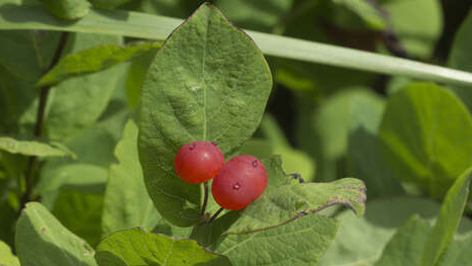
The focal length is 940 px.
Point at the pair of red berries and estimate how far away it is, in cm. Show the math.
Position in the image: (223, 174)
Opposite edges: (176, 154), (262, 191)
Apparent span = sqrt((262 - 176)**2 + (191 - 154)**2) = 94 px
True span ~ 1.1 cm
Distance = focal length * true span / apparent span = 940 * 1.1 / 94 = 11.0 cm
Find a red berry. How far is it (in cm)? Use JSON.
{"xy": [240, 182], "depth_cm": 11.4}
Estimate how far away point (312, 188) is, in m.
0.11
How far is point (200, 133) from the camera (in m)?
0.12
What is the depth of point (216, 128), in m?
0.12
